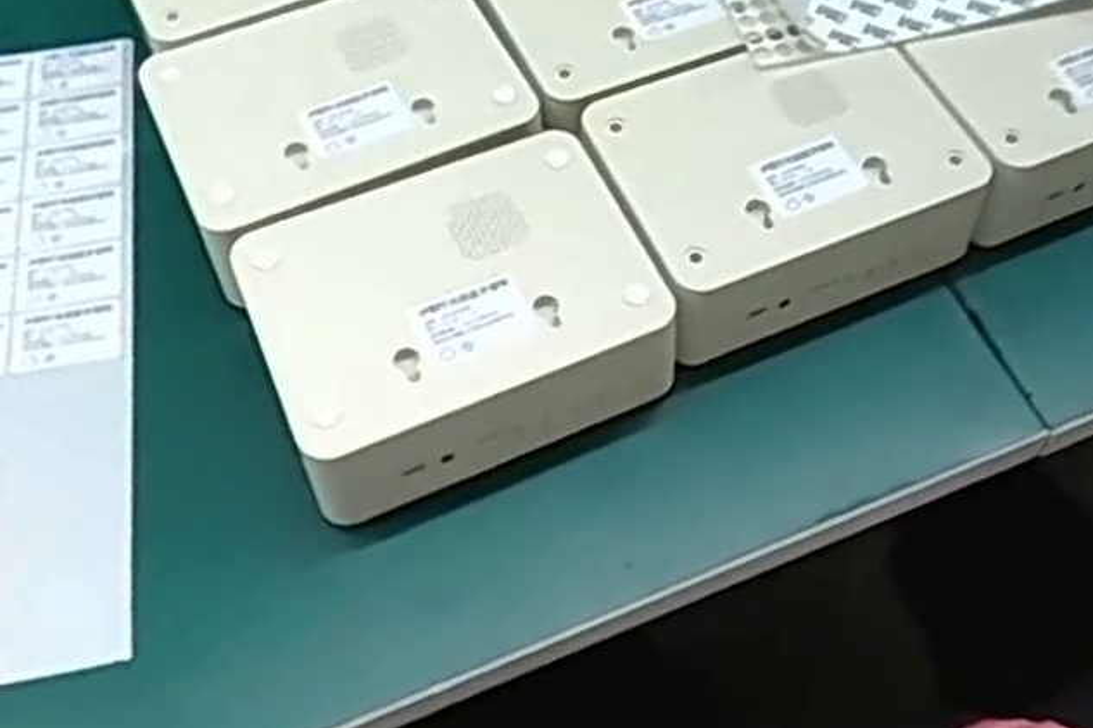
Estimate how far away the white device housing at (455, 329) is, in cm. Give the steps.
Edge pixels: (274, 391), (648, 253)
True span ≈ 15.1 cm
Apparent span = √((648 - 274)² + (391 - 253)²) = 399 px
Focal length ≈ 1220 px
Distance = focal length × true span / apparent span = 1220 × 15.1 / 399 = 46.2 cm
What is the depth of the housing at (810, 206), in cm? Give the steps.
Edge pixels: (640, 235), (948, 110)
True span ≈ 13.8 cm
Apparent span = √((948 - 640)² + (235 - 110)²) = 332 px
Distance = focal length × true span / apparent span = 1220 × 13.8 / 332 = 50.7 cm
